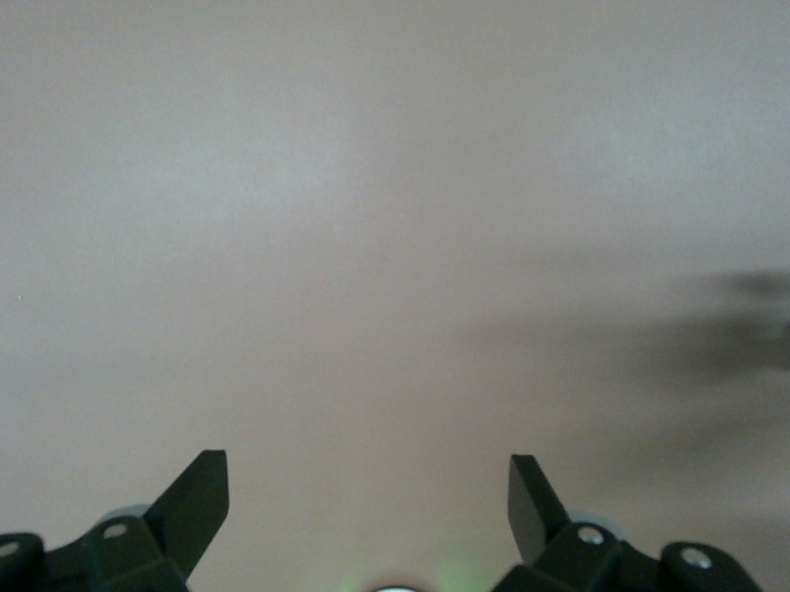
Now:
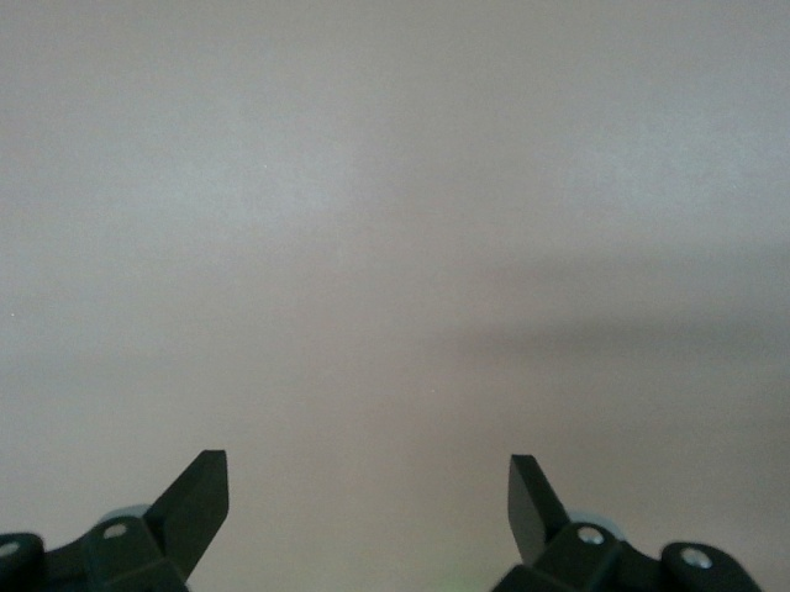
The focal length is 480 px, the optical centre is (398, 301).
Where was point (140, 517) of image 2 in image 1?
on the gripper
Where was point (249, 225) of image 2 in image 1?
[247, 202]
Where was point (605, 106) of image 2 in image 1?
[598, 72]
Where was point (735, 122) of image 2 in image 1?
[730, 84]
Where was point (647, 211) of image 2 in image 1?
[642, 177]
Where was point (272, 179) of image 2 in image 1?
[267, 156]
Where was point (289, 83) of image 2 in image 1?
[281, 58]
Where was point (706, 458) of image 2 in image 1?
[705, 423]
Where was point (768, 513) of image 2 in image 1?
[766, 476]
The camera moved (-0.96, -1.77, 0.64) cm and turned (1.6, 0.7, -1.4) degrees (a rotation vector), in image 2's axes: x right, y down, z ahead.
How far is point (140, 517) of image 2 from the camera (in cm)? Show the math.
In image 1: it moves with the camera, so can't triangulate
Depth ≈ 10.9 cm
